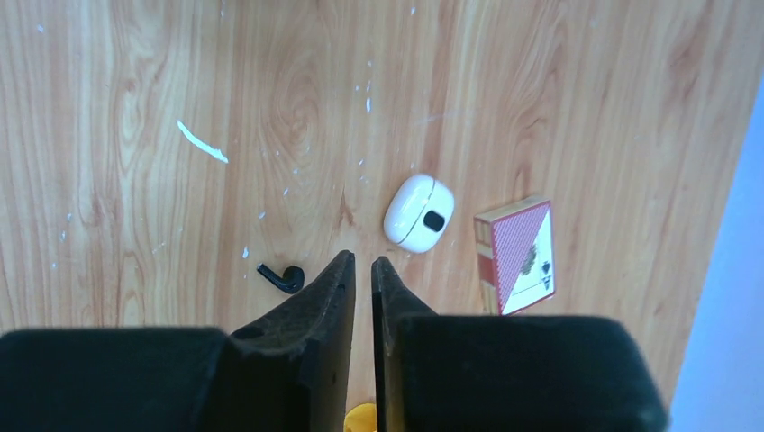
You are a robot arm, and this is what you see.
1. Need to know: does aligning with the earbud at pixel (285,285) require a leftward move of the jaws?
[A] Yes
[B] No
[A]
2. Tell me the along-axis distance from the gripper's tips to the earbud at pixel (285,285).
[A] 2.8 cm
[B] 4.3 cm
[B]
